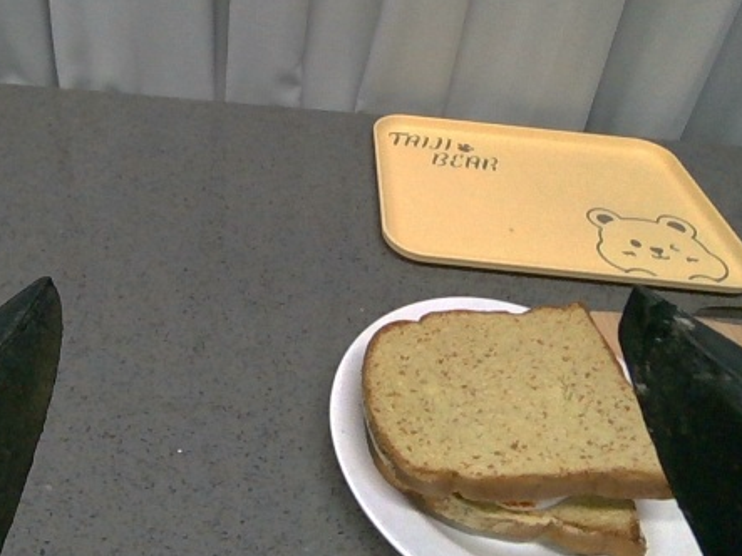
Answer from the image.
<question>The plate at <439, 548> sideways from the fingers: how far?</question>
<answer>right by 7.0 cm</answer>
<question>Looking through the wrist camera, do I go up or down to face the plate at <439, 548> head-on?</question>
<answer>down</answer>
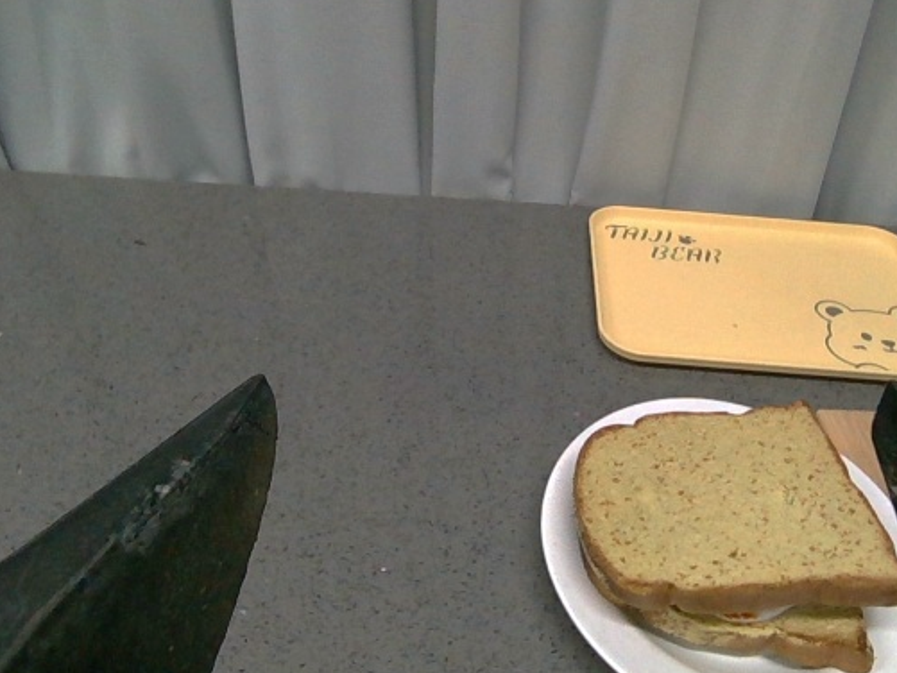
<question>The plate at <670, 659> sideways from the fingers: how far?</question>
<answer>right by 6.8 cm</answer>
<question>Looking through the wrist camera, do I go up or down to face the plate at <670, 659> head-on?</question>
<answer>down</answer>
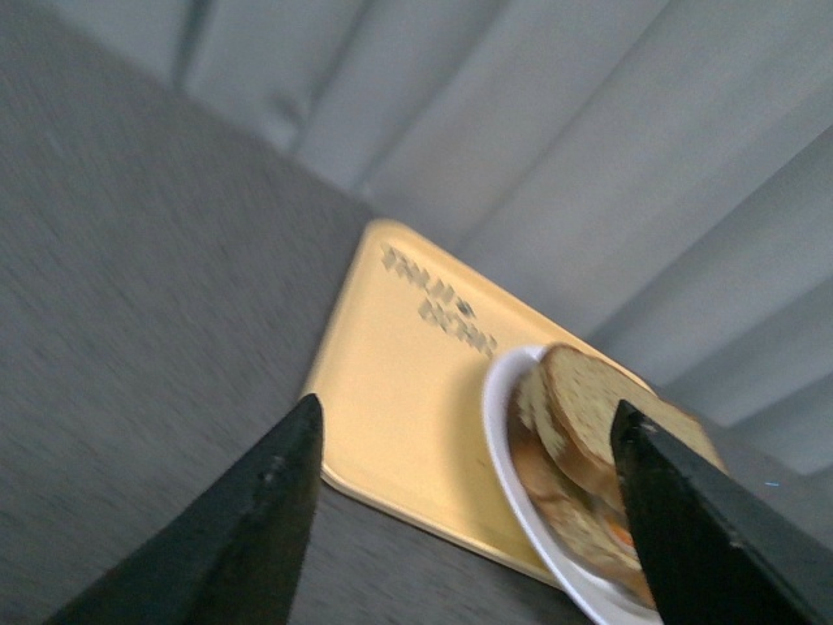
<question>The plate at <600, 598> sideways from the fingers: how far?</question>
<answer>right by 8.2 cm</answer>
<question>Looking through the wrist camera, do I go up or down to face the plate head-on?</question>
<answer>down</answer>
